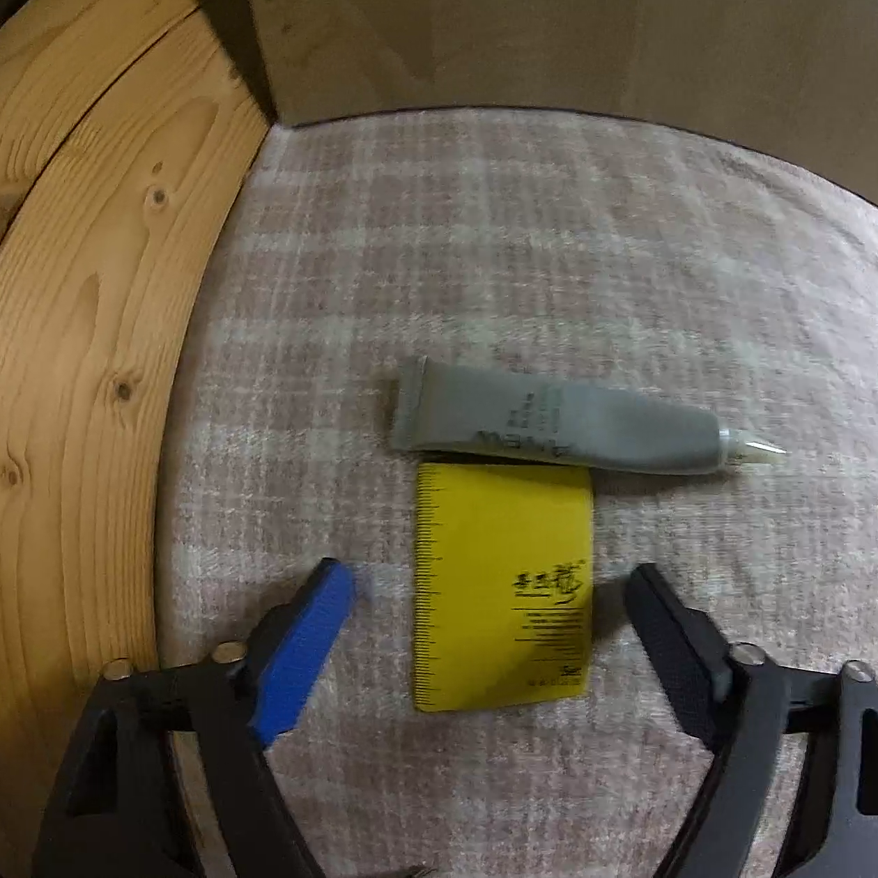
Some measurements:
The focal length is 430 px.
gripper aperture needed for the thin yellow card? Roughly is fine.
Approximately 0.06 meters
